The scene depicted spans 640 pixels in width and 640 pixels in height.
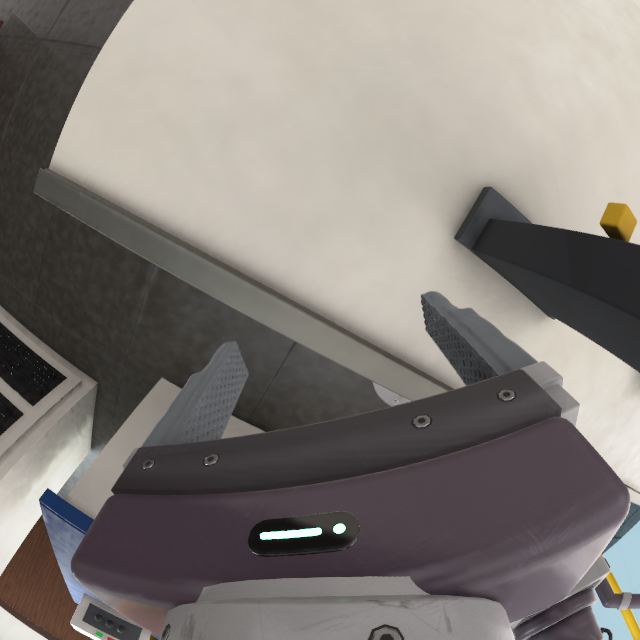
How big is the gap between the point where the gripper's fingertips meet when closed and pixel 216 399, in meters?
0.075

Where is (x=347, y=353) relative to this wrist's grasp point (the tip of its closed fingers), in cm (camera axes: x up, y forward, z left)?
(-2.1, 10.8, -1.9)

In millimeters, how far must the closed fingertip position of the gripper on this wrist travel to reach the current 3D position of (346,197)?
138

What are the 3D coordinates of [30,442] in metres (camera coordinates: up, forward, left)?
(-0.457, 0.785, 1.081)

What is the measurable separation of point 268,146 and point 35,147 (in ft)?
4.956

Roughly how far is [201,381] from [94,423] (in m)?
1.739

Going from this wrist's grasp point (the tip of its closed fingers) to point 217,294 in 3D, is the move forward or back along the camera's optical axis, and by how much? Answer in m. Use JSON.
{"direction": "forward", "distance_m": 0.091}

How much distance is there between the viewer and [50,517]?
1.546 feet

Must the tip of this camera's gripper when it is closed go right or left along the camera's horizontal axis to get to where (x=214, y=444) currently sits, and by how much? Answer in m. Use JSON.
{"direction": "left", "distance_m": 0.034}

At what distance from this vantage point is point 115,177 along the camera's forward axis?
0.252m

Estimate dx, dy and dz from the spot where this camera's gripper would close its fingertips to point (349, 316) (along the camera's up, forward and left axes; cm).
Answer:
(1.3, 11.2, -2.1)

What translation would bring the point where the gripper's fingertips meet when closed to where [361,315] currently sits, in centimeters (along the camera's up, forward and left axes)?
(1.4, 11.1, -3.2)

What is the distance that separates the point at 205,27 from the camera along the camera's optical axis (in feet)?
0.658

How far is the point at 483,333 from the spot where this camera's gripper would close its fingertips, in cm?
9.3

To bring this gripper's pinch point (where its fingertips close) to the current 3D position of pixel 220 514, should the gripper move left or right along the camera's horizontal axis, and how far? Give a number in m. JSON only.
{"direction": "left", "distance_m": 0.026}

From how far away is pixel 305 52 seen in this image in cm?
21.4

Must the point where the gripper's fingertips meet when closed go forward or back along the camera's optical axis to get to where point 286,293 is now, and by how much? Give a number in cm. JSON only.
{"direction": "forward", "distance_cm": 10.5}

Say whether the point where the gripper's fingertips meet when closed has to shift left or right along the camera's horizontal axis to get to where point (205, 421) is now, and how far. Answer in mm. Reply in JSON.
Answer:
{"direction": "left", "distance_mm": 56}

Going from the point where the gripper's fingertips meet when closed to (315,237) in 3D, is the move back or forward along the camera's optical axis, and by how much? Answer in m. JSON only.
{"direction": "forward", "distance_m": 0.088}

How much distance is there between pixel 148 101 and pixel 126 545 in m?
0.338
